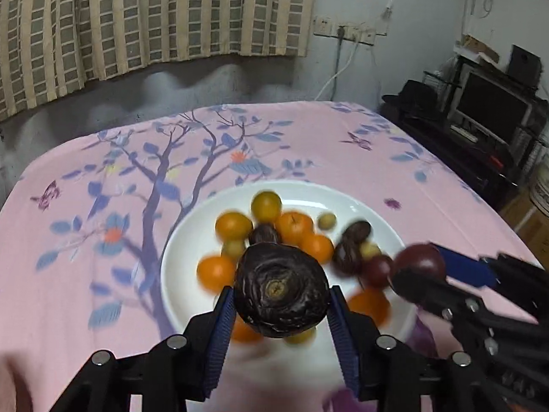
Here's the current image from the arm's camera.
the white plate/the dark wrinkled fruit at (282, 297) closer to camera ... The dark wrinkled fruit
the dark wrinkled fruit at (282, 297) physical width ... 4.2 cm
